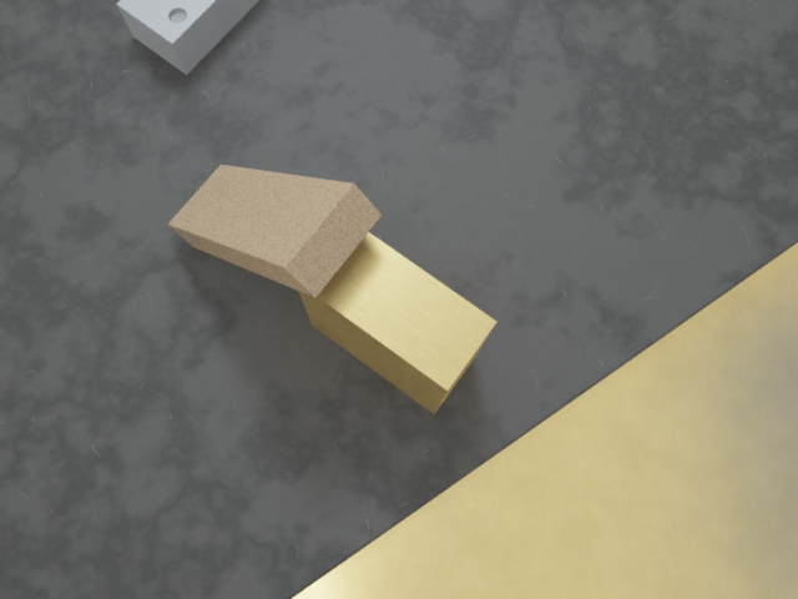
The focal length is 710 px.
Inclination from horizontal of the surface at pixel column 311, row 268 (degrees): 44
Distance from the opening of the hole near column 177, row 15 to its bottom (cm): 0.5
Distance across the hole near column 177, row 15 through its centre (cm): 1.3
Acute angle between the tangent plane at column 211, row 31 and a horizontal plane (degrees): 90
